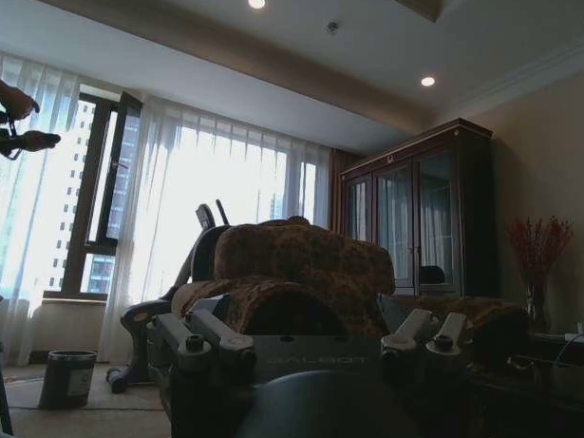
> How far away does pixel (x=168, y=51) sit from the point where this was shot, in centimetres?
~262.3 centimetres
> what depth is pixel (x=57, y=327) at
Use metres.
~2.951 metres
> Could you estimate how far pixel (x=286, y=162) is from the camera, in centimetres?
~403.0 centimetres
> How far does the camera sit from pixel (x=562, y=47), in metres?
~2.648 metres
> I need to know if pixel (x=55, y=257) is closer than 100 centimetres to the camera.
no
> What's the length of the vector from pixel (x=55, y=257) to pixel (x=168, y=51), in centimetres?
~188.0 centimetres
